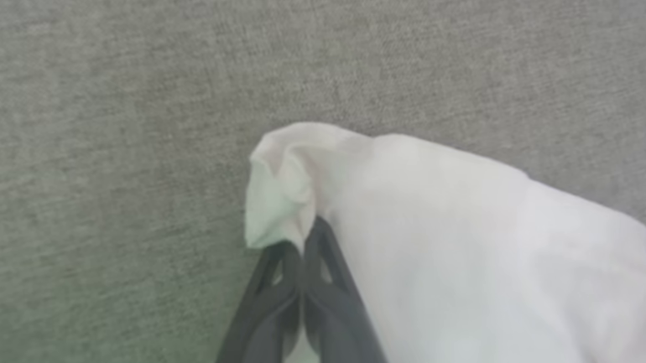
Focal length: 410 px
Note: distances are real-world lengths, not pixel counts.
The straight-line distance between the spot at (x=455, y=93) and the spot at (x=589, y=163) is 5.6 cm.
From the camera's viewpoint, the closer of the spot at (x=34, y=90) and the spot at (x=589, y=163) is the spot at (x=34, y=90).
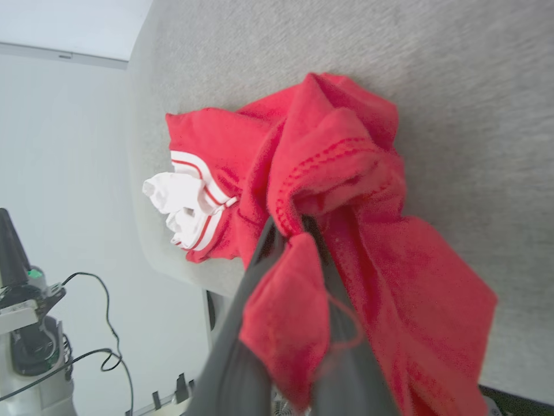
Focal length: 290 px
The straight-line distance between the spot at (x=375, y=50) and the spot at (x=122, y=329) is 105.1 cm.
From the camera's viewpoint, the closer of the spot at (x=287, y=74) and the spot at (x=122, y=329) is the spot at (x=287, y=74).
